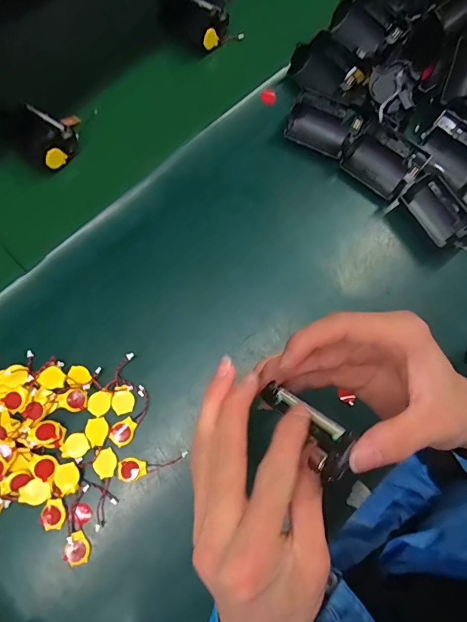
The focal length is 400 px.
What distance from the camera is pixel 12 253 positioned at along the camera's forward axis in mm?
406

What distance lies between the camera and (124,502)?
338 millimetres

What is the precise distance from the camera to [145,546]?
332 millimetres

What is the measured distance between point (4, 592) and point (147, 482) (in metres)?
0.14

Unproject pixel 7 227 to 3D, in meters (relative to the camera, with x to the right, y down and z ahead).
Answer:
(-0.233, -0.086, 0.414)

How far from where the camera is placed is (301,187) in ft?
1.37

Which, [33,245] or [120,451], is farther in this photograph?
[33,245]

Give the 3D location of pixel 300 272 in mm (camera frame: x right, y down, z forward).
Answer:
(66, -38, 394)

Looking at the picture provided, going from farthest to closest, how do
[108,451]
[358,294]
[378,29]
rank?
[378,29] → [358,294] → [108,451]

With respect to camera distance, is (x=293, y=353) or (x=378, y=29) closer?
(x=293, y=353)

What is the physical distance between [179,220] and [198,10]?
0.27 metres

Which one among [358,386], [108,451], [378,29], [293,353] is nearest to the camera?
[293,353]

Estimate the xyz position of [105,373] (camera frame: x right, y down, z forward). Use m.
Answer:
(-0.116, 0.057, 0.362)

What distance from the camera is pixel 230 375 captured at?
0.803 feet

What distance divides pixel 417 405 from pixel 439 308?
0.641 ft

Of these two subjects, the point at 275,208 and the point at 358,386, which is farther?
the point at 275,208

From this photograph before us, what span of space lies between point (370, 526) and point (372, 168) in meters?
0.37

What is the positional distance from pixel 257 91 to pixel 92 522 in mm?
457

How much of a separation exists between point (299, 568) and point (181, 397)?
0.599 feet

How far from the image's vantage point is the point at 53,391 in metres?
0.35

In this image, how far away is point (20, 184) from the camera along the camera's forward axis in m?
0.43

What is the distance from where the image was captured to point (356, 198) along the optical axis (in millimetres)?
416

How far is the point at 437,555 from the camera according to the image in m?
0.27
